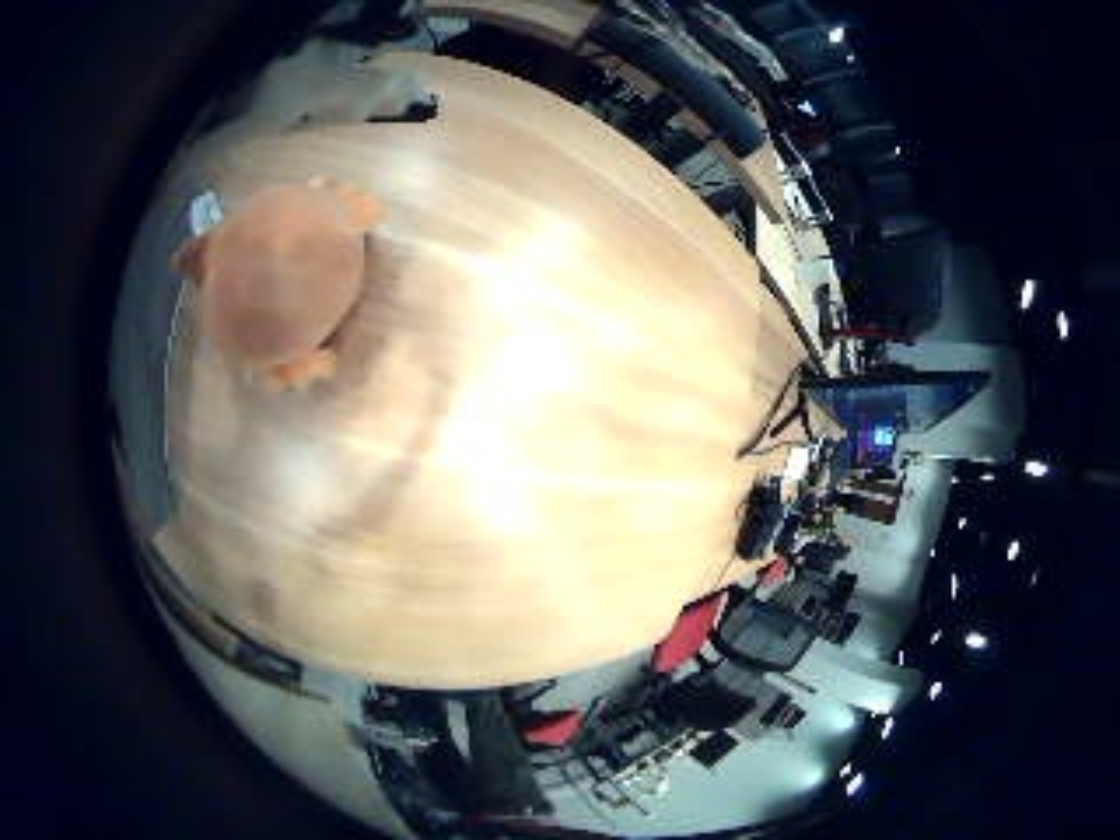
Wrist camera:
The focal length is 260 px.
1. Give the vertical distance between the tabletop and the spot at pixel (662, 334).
It's 0 millimetres up.
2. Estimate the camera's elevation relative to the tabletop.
It's 216 millimetres up.
